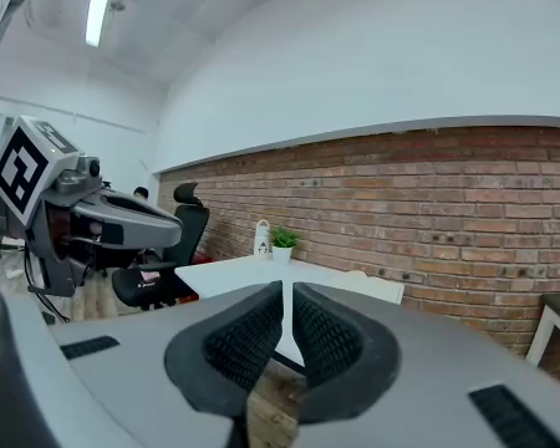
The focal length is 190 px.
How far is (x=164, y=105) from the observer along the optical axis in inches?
109.48

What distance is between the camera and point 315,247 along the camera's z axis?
1074 mm

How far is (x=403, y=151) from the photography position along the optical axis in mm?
744

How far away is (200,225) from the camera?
1414 millimetres

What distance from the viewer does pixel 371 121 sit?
69.6 centimetres

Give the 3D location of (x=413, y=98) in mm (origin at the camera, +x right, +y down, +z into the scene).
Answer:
(564, -497, 566)

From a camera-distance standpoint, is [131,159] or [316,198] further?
[131,159]

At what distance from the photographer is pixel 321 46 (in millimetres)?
788

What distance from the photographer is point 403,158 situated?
2.452 ft

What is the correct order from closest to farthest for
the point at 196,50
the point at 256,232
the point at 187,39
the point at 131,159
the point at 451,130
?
the point at 451,130
the point at 256,232
the point at 187,39
the point at 196,50
the point at 131,159

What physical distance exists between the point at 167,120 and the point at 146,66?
1211 millimetres

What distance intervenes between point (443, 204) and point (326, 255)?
0.629 m

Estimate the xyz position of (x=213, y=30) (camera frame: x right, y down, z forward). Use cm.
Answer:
(-92.5, -247.7, 160.0)

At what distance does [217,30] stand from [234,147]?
6.537 ft

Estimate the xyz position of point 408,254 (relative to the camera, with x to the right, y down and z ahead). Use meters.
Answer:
(0.575, 0.157, 0.761)

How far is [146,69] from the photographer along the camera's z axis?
2268mm

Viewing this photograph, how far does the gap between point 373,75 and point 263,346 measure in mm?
1032

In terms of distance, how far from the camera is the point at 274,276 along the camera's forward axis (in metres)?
0.890

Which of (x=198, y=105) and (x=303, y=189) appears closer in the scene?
(x=303, y=189)

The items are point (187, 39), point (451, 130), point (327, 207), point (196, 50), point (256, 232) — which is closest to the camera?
point (451, 130)

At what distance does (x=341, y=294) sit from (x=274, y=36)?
68.41 inches

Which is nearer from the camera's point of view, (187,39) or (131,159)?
(187,39)

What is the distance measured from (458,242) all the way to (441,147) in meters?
0.423
